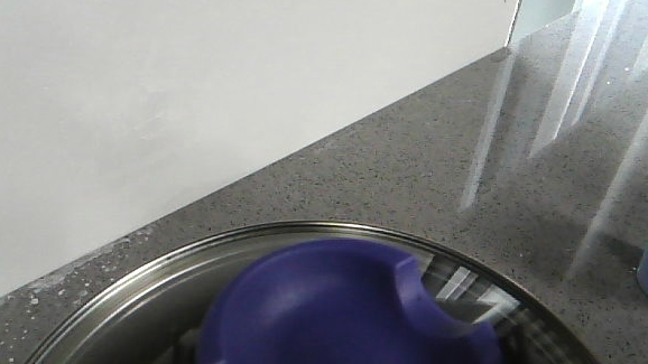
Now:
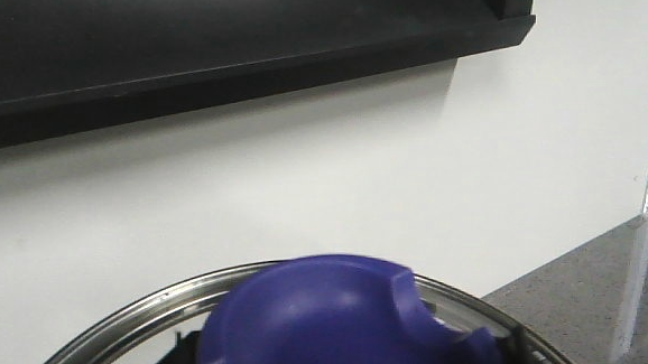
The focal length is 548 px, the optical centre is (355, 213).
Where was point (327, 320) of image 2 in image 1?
moved
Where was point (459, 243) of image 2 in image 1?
[289, 63]
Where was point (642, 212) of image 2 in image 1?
[506, 44]
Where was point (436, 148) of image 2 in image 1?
out of view
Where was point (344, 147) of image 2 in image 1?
out of view
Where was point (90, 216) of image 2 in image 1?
out of view
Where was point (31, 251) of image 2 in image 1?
out of view
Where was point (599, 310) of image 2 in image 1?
[455, 152]
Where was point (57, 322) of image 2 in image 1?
out of view
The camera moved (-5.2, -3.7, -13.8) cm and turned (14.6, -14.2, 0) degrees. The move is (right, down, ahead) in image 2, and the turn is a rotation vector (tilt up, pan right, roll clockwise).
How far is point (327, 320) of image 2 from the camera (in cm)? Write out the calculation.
Same point in image 1: it moved, so can't triangulate
Estimated depth ≈ 11.3 cm
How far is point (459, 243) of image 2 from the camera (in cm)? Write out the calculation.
Same point in image 1: (289, 63)
Lens distortion: small
Without the rotation = (289, 63) rotated by (-14.6, 14.2, 0) degrees = (426, 207)
Disparity in y = 207 - 243 = -36 px
Pixels from centre = 207 - 213 = -6 px
Depth = (focal length * move down - pixels from centre * move ahead) / disparity = (548 * (-3.7) - (-6) * (-13.8)) / (-36) = (-2027.6 - 82.8) / (-36) = -2110.4 / (-36) = 58.6 cm
